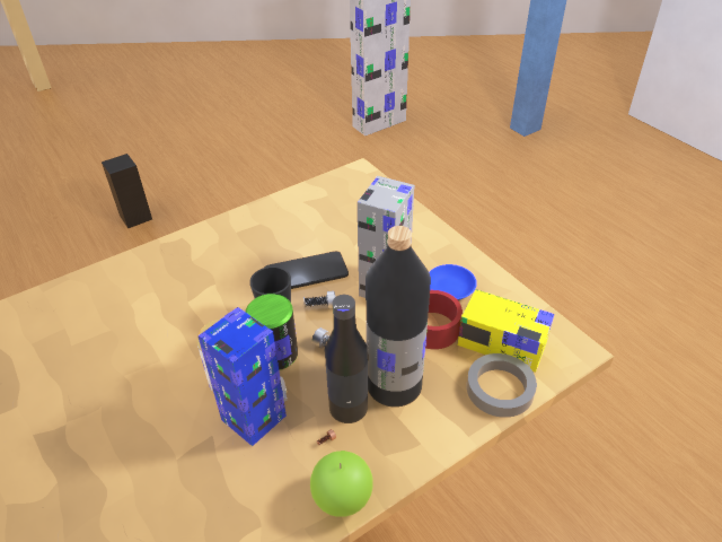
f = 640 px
The image puts the can at (x=279, y=322) at a depth of 97.5 cm.
The image puts the bowl at (x=452, y=280) at a depth of 118.9 cm.
The image puts the box at (x=504, y=328) at a depth of 101.2 cm.
The image puts the spot at pixel (x=679, y=501) at a depth of 158.6 cm.
The image puts the spot at pixel (x=443, y=343) at a depth of 106.8 cm.
The image puts the spot at pixel (x=544, y=420) at a depth of 176.3 cm.
In this image, the depth of the spot at pixel (x=450, y=313) is roughly 111.2 cm.
